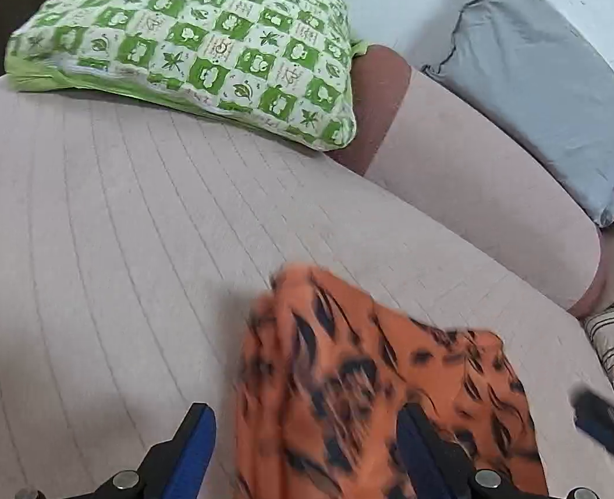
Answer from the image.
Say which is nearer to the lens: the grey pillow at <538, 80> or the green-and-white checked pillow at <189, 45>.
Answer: The green-and-white checked pillow.
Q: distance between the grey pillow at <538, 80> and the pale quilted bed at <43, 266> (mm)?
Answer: Around 874 millimeters.
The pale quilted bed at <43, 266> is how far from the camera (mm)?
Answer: Around 188 millimeters.
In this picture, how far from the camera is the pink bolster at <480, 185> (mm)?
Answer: Around 591 millimeters.
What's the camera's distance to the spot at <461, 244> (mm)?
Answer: Around 574 millimeters.
